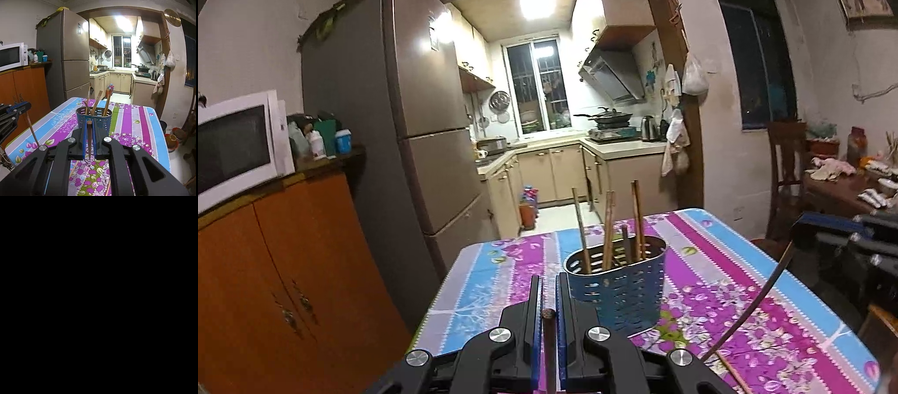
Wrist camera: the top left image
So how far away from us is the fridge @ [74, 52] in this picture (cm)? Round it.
101 centimetres.
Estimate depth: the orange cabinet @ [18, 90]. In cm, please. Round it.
65 centimetres.
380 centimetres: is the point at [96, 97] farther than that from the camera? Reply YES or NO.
NO.
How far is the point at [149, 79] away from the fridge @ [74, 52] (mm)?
1591 millimetres.
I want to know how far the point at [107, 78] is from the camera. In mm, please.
2920 millimetres.
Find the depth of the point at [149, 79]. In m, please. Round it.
1.75 metres.
